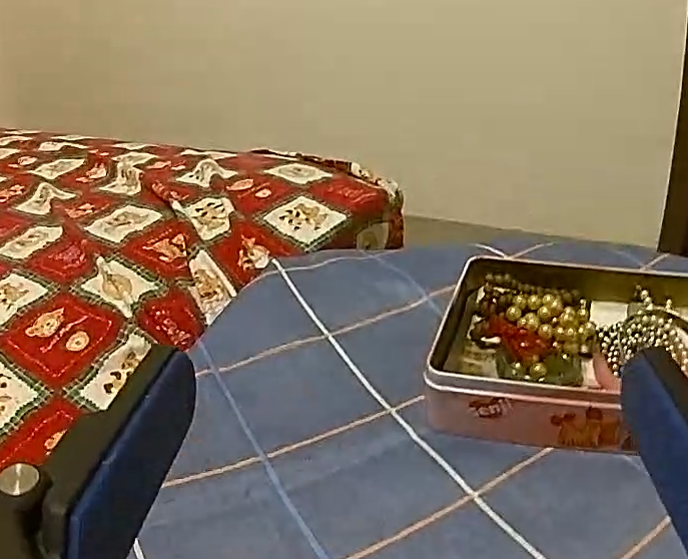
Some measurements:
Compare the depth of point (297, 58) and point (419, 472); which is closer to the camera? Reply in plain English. In this photo, of point (297, 58) and point (419, 472), the one closer to the camera is point (419, 472).
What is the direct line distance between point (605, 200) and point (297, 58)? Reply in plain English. Point (297, 58) lies at a distance from point (605, 200) of about 923 mm.
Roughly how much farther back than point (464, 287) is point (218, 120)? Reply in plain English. Point (218, 120) is more remote from the camera than point (464, 287) by 1364 mm.
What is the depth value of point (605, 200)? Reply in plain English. Along the camera's viewing axis, point (605, 200) is 1509 mm out.
